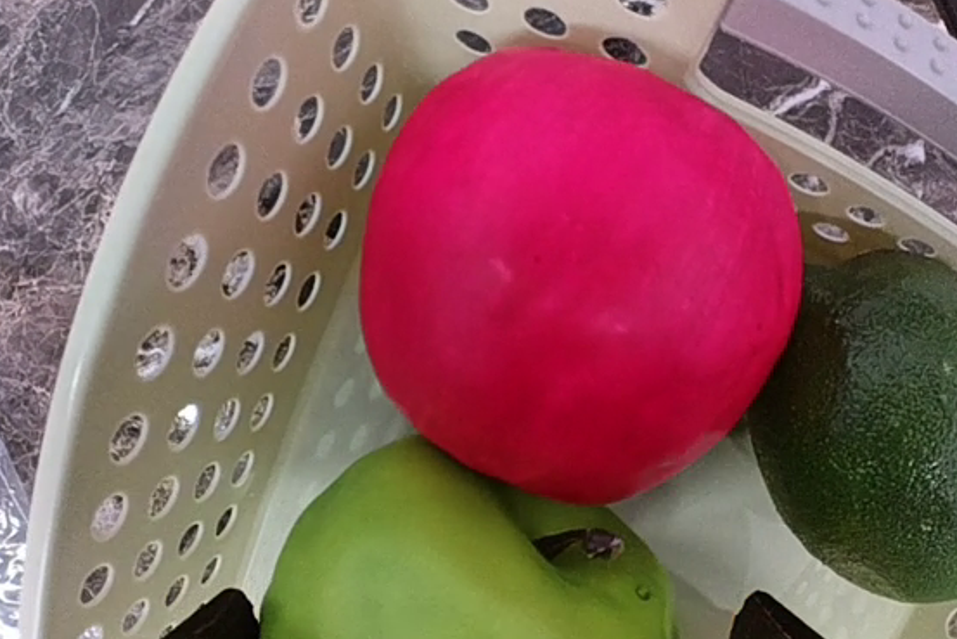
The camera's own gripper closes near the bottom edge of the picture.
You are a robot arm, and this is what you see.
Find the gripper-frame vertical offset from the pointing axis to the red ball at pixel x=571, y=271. up by 6.2 cm
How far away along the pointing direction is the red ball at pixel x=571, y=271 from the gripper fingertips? 0.8 cm
